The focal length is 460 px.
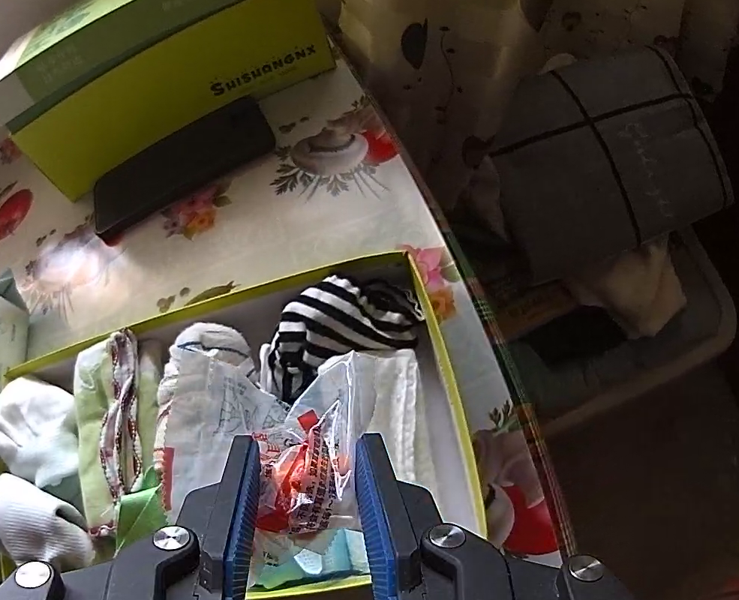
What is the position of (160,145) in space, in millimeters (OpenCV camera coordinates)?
(-174, -136, 352)

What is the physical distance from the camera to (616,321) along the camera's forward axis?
52.5 cm

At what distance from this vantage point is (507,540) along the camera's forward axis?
0.20 metres

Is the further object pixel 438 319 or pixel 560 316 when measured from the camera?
pixel 560 316

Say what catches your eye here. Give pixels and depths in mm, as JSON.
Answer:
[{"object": "bag", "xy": [319, 443], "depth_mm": 134}, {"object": "tray", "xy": [462, 421], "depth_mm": 197}]

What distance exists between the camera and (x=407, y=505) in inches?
3.58

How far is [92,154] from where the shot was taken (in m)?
0.33

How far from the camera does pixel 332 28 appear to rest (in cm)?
40.4

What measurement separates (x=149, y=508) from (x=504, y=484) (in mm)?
174

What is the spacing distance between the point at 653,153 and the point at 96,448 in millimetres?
614

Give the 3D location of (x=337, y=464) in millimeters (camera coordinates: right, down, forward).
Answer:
(-8, 47, 127)

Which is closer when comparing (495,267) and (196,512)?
(196,512)

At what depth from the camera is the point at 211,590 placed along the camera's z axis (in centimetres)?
6.5

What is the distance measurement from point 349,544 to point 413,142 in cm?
37.2

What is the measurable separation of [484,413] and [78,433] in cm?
23.6

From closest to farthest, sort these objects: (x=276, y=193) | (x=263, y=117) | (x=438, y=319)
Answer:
(x=438, y=319) < (x=276, y=193) < (x=263, y=117)

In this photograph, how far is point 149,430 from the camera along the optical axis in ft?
0.71

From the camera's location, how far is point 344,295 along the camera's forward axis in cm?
22.2
